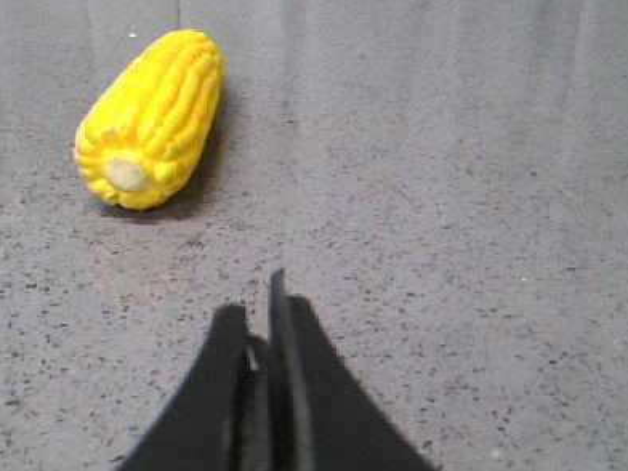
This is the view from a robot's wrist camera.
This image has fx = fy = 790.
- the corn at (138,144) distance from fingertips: 21 cm
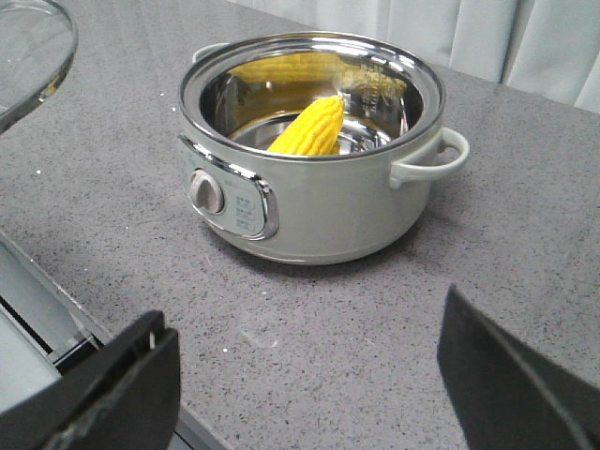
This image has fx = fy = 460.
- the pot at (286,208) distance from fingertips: 25 cm
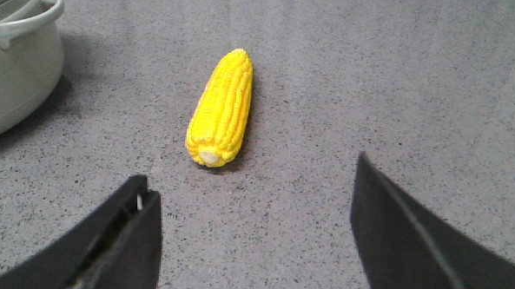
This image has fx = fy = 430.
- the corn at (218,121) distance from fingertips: 27 cm
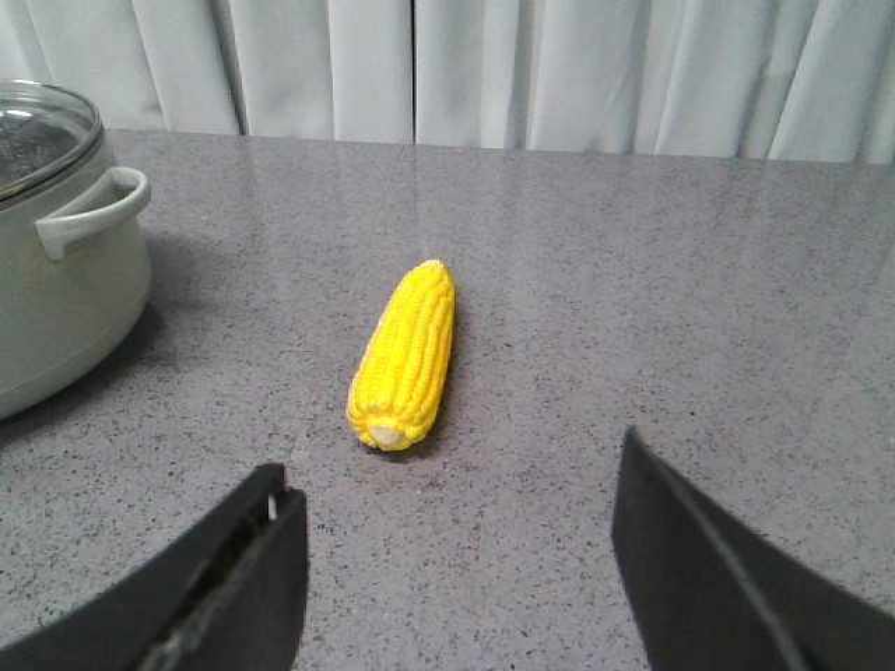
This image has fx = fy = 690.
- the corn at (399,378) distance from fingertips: 27 cm
